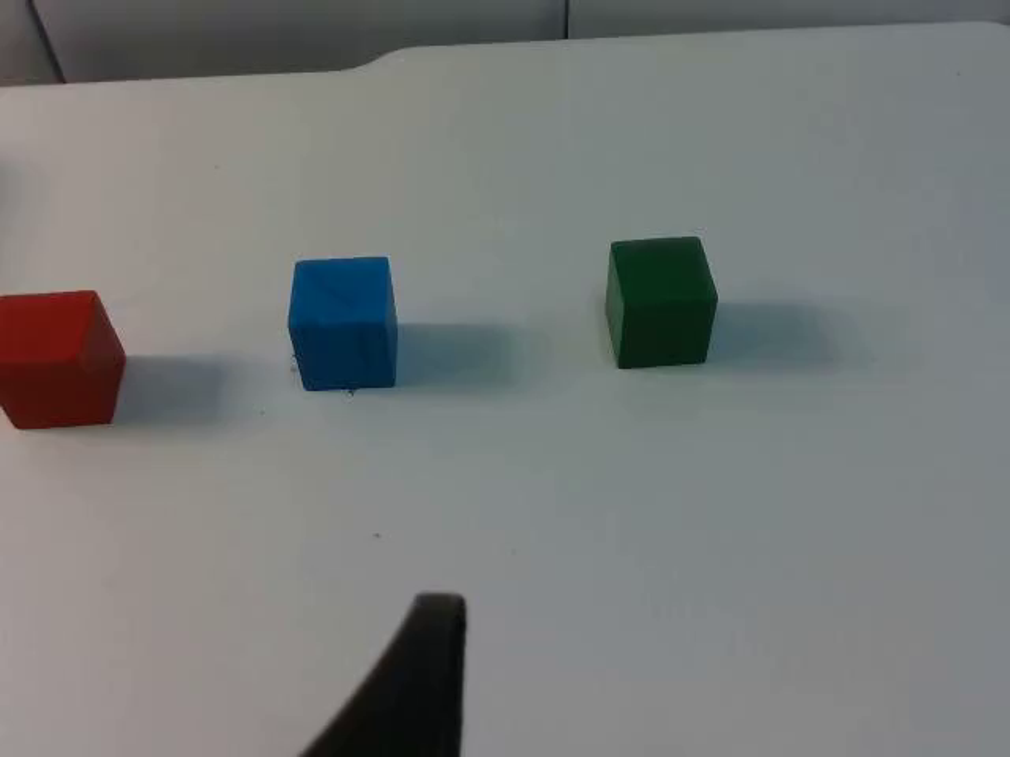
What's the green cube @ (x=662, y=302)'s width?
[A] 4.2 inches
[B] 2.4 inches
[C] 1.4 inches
B
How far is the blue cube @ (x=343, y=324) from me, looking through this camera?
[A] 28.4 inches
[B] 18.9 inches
B
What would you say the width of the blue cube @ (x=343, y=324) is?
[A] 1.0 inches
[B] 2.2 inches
B
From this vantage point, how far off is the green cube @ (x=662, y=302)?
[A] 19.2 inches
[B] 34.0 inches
A
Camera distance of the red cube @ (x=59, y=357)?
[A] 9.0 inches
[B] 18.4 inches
B
